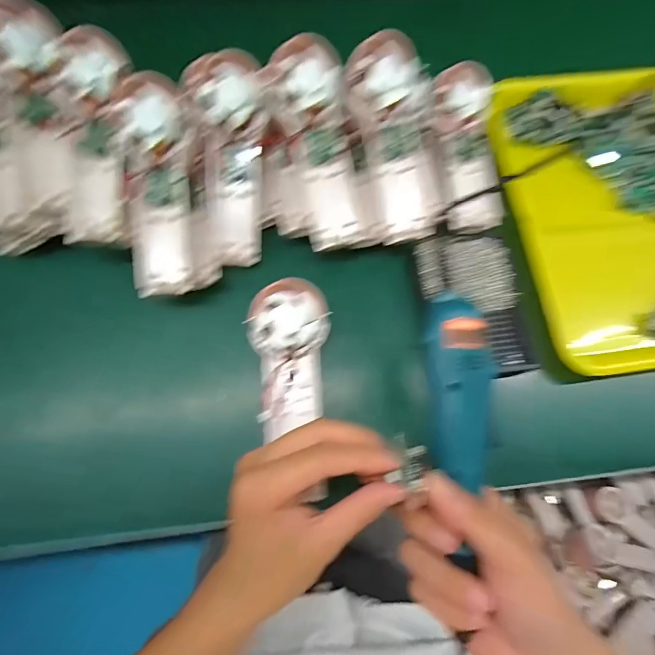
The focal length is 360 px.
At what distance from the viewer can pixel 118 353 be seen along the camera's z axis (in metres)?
0.56

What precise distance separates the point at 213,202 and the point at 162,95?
0.300 feet

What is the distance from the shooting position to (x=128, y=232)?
319 millimetres

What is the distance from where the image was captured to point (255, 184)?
348 millimetres

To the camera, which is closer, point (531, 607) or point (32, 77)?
point (531, 607)

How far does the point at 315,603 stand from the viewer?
346 millimetres

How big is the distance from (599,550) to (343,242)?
0.75 m

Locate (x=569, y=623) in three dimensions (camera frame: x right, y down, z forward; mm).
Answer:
(136, 166, 204)

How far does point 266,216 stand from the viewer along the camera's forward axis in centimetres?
34.9

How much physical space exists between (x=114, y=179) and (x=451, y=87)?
1.149ft

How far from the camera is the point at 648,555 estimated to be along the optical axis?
2.264 ft

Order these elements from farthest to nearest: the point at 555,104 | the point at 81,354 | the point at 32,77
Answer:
the point at 81,354, the point at 555,104, the point at 32,77

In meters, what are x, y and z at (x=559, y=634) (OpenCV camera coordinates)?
(0.129, 0.171, 0.203)

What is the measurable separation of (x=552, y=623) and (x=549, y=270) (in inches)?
10.76

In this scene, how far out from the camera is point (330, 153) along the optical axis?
1.108 feet

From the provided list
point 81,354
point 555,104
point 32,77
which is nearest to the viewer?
point 32,77

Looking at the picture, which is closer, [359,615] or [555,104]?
[359,615]

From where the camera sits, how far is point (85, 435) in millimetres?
535

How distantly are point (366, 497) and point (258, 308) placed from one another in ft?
0.57

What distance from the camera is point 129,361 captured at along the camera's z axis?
58.0 cm

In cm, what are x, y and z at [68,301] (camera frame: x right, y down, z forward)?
(-33.2, -3.3, 46.7)

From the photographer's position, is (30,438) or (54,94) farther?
(30,438)

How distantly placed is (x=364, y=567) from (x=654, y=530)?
2.346 ft
